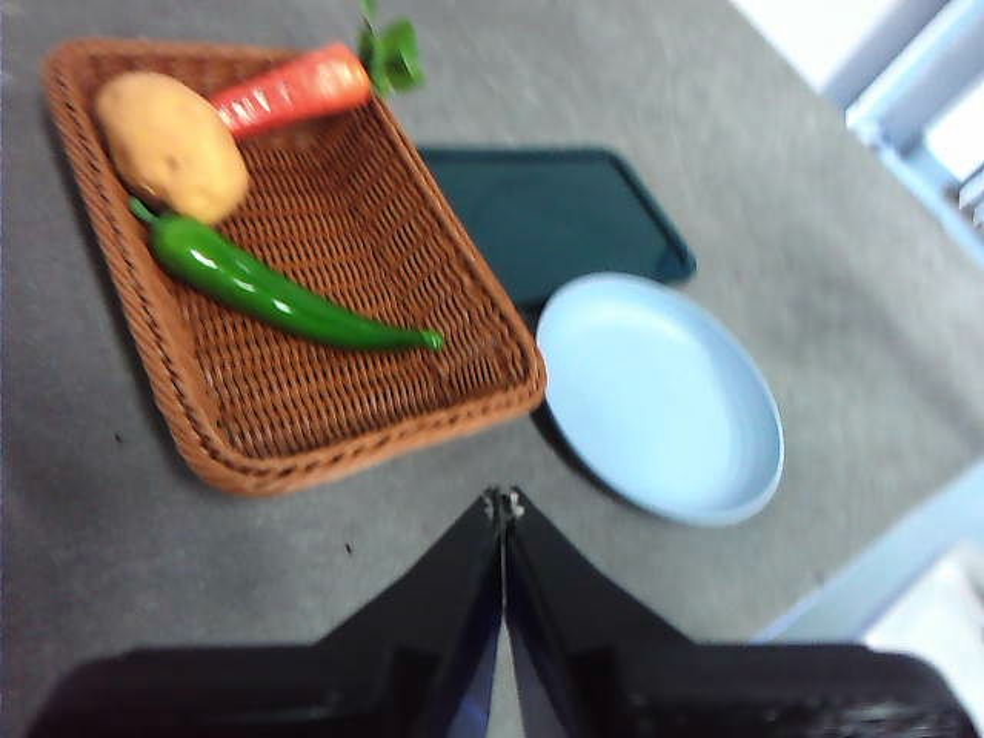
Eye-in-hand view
how far away is the carrot from the gripper's fingertips in x, y and z? use meters and camera axes x right, y down, z forward, measuring from the fingertips. Answer: (-0.127, -0.196, 0.293)
Locate the potato relative to the gripper fingertips. Express the answer as x, y, z in meters on the camera axes x right, y down, z forward. Answer: (-0.171, -0.144, 0.229)
What would the camera-frame (x right, y down, z forward) coordinates of the pepper be, in meters, if you shifted the origin to the gripper's fingertips? Answer: (-0.120, -0.069, 0.241)
